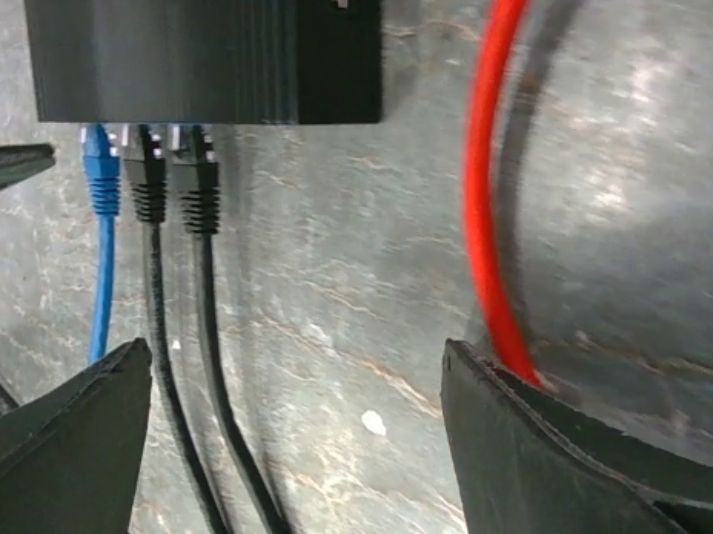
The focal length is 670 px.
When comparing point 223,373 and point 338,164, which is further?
point 223,373

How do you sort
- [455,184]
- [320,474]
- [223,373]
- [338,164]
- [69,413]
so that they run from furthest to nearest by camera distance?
[223,373] → [320,474] → [338,164] → [455,184] → [69,413]

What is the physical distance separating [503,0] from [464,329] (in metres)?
0.072

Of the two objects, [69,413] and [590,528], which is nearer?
[590,528]

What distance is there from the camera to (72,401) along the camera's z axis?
0.329 feet

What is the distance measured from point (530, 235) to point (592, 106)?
0.028 meters

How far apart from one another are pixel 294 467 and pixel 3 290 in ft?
0.825

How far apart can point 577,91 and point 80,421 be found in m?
0.106

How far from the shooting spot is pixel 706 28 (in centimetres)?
11.4

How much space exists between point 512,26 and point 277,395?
0.134m

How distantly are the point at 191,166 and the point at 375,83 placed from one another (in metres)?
0.072

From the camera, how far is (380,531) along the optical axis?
0.624ft

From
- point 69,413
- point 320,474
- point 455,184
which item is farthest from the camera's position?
point 320,474

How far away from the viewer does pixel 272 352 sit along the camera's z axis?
209 mm

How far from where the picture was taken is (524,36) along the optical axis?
0.134m

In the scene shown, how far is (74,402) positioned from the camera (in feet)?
0.325

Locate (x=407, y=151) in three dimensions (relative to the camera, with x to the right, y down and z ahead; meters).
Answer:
(0.012, -0.027, 0.159)

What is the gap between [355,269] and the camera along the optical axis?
17.7cm

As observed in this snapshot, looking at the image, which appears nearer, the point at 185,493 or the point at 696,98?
the point at 696,98

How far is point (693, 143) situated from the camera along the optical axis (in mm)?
118

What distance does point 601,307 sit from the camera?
0.134 m

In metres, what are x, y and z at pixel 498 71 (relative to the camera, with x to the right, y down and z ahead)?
(0.026, -0.037, 0.128)

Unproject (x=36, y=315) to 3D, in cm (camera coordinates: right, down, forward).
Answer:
(-17.3, 2.6, 34.3)
